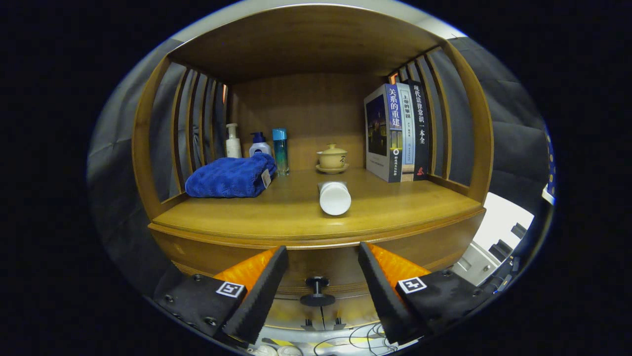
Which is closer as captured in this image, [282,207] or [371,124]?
[282,207]

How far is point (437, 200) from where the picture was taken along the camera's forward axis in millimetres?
220

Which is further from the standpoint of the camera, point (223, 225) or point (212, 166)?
point (212, 166)

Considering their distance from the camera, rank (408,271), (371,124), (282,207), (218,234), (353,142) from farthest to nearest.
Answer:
1. (353,142)
2. (371,124)
3. (282,207)
4. (218,234)
5. (408,271)

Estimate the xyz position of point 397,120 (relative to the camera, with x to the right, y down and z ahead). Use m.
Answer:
(0.168, -0.160, 0.298)

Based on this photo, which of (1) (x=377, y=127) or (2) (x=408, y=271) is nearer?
(2) (x=408, y=271)

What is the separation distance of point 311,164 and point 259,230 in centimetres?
38.7

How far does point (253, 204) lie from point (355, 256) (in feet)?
0.60

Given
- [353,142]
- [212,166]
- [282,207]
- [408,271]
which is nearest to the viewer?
[408,271]

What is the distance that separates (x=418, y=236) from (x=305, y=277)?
0.466 ft

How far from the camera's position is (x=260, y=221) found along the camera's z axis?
192 mm

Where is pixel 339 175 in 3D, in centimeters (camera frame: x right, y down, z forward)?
(5.1, -2.6, 42.2)

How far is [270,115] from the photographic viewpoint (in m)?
0.48

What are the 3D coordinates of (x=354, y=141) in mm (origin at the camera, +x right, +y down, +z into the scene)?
(111, -164, 510)

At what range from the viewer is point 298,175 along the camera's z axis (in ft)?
1.46

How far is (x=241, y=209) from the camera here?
9.06 inches

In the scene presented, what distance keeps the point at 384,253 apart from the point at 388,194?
16.8 centimetres

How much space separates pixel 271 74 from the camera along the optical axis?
16.15 inches

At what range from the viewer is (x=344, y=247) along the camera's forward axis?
0.15 m

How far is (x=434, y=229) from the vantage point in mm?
151

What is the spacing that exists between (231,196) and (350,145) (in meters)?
0.40

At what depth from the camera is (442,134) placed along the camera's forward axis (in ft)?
0.88

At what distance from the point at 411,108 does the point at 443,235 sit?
30.9cm
